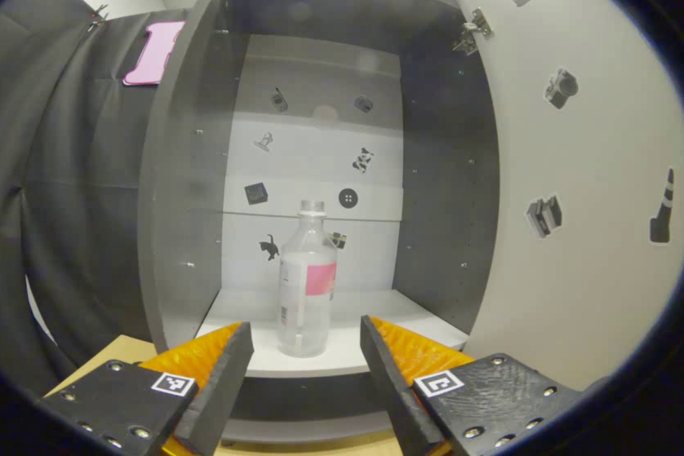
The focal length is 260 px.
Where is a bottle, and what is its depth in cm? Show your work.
Location: (309, 250)
Edges: (280, 277), (334, 279)
Size in the image = √((334 - 280)² + (279 - 277)²) = 54 px
Real size ≈ 5.3 cm
Depth = focal length × real size / size in the image = 260 × 5.3 / 54 = 25.5 cm
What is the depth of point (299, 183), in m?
0.48
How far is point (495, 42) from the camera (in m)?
0.22
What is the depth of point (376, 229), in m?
0.49
